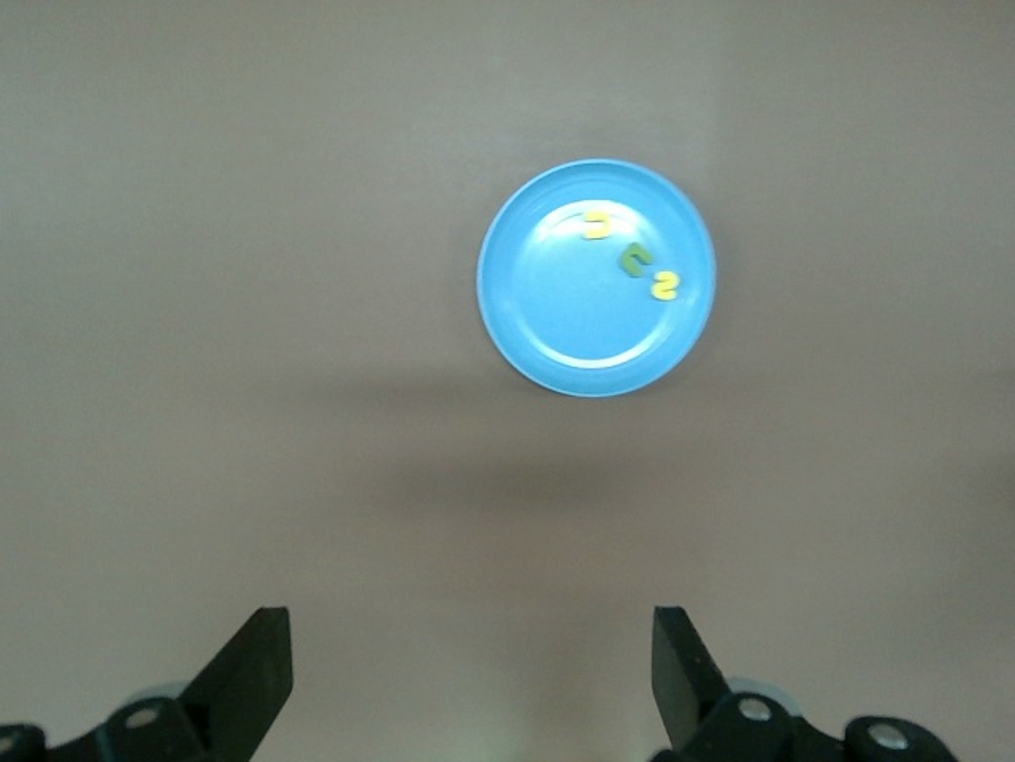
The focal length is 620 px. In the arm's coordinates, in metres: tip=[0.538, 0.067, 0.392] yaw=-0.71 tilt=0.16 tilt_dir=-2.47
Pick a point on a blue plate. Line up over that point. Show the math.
Blue plate: at (597, 262)
Where the gripper would land: (513, 352)
Gap right in the image ≈ 0.073 m
Gap up in the image ≈ 0.073 m
Image right, in the arm's axes = (cos(yaw), sin(yaw)) = (cos(-0.71), sin(-0.71)) = (0.758, -0.652)
Image up, in the arm's axes = (-sin(yaw), cos(yaw)) = (0.652, 0.758)
Move = gap right × image right + gap up × image up = 0.073 × (0.758, -0.652) + 0.073 × (0.652, 0.758) = (0.103, 0.008) m
Goal = tip + move = (0.538, 0.067) + (0.103, 0.008) = (0.641, 0.075) m
Length of the move = √(0.103² + 0.008²) = 0.103 m
Lined up already (within 0.02 m)? 0.103 ≥ 0.02, so no
